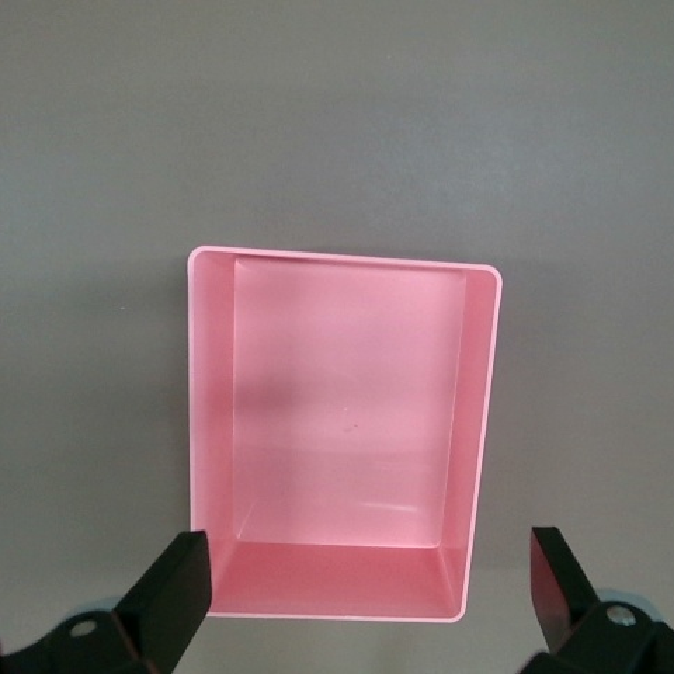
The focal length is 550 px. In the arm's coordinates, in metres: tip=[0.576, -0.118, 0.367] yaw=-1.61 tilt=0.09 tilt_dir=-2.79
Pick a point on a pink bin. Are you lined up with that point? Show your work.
Pink bin: pixel (480, 423)
Where the gripper would land: (378, 325)
Gap right in the image ≈ 0.085 m
Gap up in the image ≈ -0.068 m
Image right, in the arm's axes = (cos(yaw), sin(yaw)) = (cos(-1.61), sin(-1.61)) = (-0.039, -0.999)
Image up, in the arm's axes = (-sin(yaw), cos(yaw)) = (0.999, -0.039)
Move = gap right × image right + gap up × image up = 0.085 × (-0.039, -0.999) + (-0.068) × (0.999, -0.039) = (-0.071, -0.082) m
Target = tip + move = (0.576, -0.118) + (-0.071, -0.082) = (0.505, -0.200) m
Distance to move = √((-0.071)² + (-0.082)²) = 0.108 m
Lined up (within 0.02 m)? 0.108 ≥ 0.02, so no
